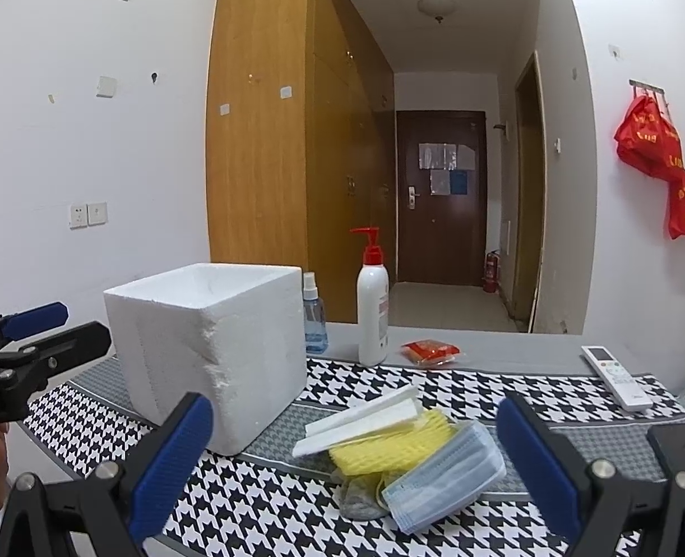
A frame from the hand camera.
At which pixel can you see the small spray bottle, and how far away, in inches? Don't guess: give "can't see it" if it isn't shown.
(314, 317), 21.3in

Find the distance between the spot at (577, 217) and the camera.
around 50.8in

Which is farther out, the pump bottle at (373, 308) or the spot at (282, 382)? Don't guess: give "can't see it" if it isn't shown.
the pump bottle at (373, 308)

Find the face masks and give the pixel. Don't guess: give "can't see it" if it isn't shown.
(446, 477)

